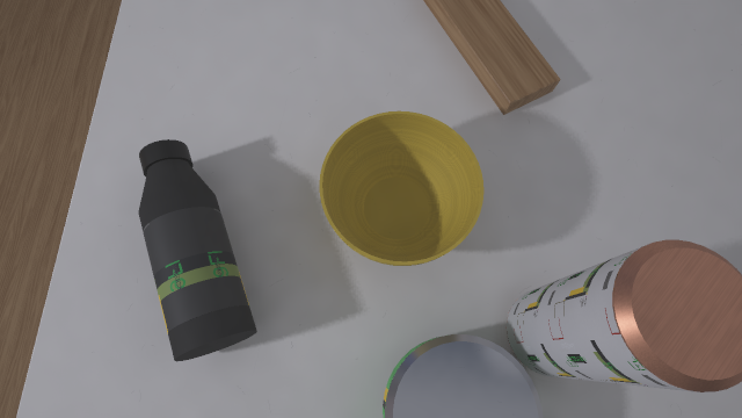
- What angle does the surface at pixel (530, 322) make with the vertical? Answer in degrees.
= 0
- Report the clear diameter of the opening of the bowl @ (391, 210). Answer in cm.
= 9.3
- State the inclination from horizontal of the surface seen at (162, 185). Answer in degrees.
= 21
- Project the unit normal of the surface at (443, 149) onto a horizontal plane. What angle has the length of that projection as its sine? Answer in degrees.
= 67
